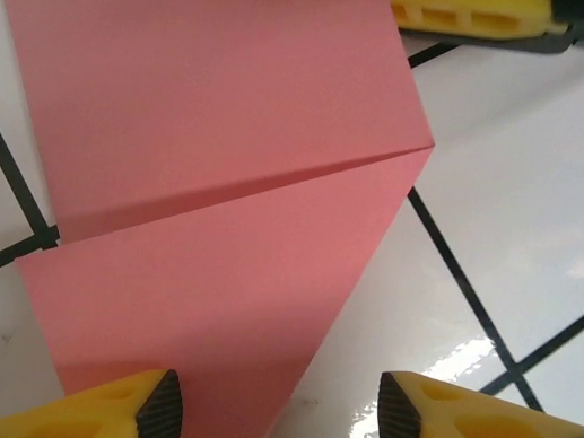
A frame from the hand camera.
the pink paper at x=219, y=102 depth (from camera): 12.5cm
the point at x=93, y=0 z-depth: 12.9cm
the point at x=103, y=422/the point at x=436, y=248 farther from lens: The point at x=436, y=248
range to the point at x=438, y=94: 14.9cm
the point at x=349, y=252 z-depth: 11.6cm
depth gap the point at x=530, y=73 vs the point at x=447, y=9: 6.0cm
